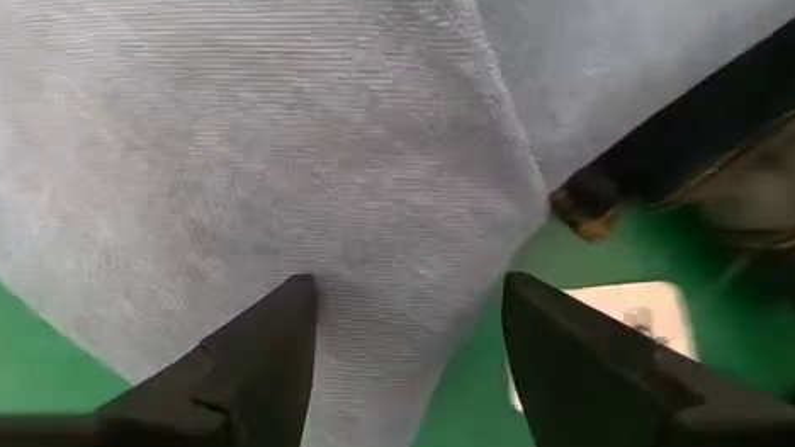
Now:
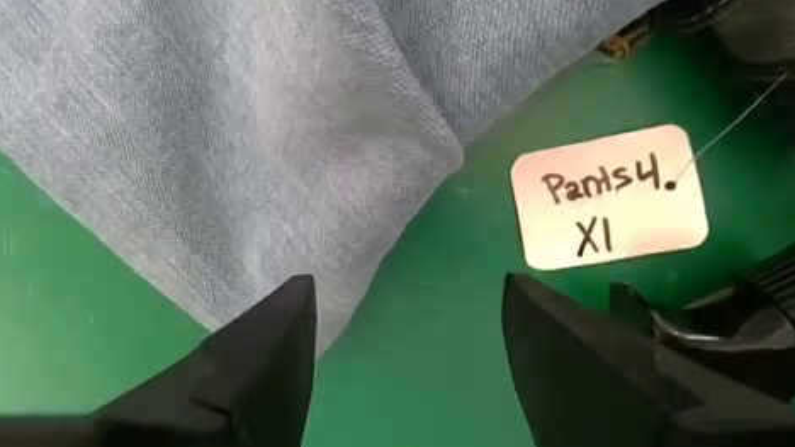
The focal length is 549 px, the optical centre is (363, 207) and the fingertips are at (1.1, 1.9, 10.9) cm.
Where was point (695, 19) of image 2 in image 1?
[667, 200]
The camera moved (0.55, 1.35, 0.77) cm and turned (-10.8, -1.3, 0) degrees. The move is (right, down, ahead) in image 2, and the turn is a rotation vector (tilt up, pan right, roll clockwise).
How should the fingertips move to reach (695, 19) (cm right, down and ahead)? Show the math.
Same point in image 1: (667, 200)
Lens distortion: small
Without the rotation = (667, 200) rotated by (10.8, 1.3, 0) degrees = (690, 94)
Parallax in y = 94 − 19 = 75 px
Pixels from centre = 94 − 207 = -113 px
Depth = (focal length × move down − pixels from centre × move ahead) / parallax = (549 × 1.35 − (-113) × 0.77) / 75 = (741.15 − (-87.01)) / 75 = 828.16 / 75 = 11.0 cm
Right of the camera = (x − centre x) × depth / focal length = (695 − 363) × 11.0 / 549 = 6.7 cm
Down from the camera = (y − centre y) × depth / focal length = (19 − 207) × 11.0 / 549 = -3.8 cm
Offset = (right, down, depth) − fingertips = (6.7, -3.8, 11.0) − (1.1, 1.9, 10.9) = (5.6, -5.7, 0.1) cm
If I closed now, would that point be between the fingertips? no
